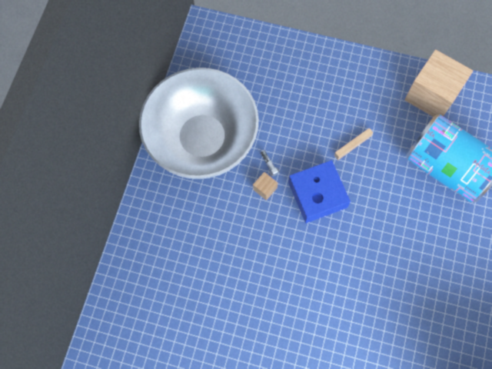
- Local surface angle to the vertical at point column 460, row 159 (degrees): 67°
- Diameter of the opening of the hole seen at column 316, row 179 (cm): 0.9 centimeters
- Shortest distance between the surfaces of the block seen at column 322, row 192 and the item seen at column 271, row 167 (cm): 1.8 centimeters
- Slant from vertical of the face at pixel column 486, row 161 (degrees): 87°
